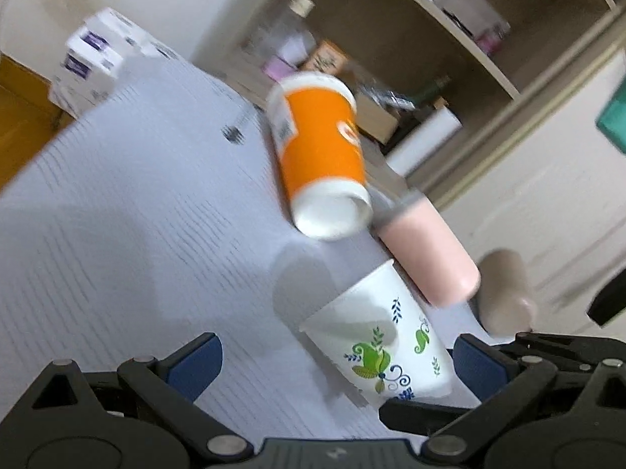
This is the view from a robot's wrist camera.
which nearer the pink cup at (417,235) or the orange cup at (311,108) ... The orange cup.
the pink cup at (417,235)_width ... 0.06 meters.
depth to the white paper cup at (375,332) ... 0.17 meters.
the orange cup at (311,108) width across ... 0.07 meters.
